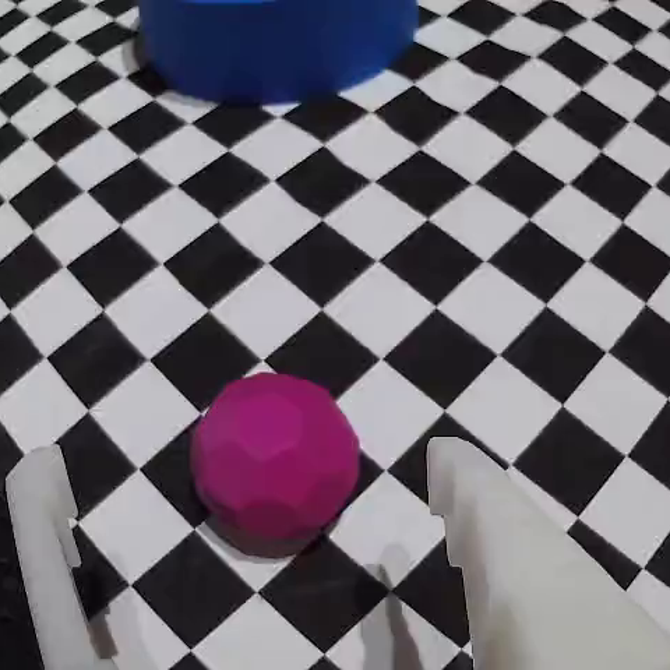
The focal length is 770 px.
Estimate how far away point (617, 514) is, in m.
0.162
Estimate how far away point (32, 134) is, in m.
0.230
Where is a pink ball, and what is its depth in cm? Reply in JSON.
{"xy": [274, 443], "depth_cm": 13.8}
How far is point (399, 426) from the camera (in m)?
0.174
